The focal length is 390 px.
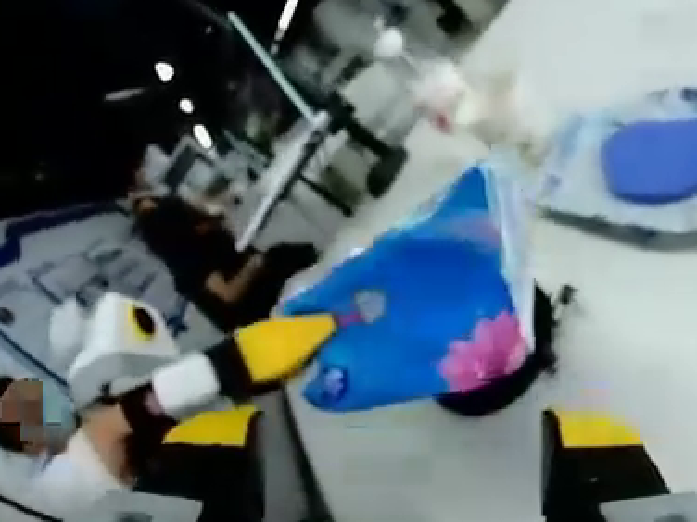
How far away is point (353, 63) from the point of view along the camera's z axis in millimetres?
4245

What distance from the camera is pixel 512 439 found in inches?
7.94

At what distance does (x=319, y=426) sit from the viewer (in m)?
0.388

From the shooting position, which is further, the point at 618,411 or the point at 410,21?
the point at 410,21

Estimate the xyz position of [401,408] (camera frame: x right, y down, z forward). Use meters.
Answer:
(0.041, 0.121, 0.303)

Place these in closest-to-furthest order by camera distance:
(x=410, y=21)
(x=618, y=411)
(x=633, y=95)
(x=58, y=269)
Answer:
(x=618, y=411), (x=633, y=95), (x=58, y=269), (x=410, y=21)

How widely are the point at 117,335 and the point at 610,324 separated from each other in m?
0.289

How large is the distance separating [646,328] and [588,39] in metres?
0.381

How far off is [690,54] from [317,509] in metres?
0.534

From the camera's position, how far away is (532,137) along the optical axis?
28.6cm

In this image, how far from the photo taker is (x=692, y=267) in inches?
6.01

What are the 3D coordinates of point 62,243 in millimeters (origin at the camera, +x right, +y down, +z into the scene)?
(-2676, -111, 2938)

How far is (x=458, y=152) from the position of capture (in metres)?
0.481

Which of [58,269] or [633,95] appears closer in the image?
[633,95]

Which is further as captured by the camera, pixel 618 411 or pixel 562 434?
pixel 618 411

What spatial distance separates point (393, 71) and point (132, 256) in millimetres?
3798

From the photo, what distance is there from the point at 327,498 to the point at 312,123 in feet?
1.750

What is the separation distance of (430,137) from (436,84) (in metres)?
0.266

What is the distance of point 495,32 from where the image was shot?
0.644 meters

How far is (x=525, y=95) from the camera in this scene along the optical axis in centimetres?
27.3

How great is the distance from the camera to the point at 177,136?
3.902 meters

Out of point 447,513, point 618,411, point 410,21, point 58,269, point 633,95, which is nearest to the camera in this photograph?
point 618,411

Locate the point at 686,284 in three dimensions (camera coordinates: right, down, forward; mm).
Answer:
(179, 16, 152)
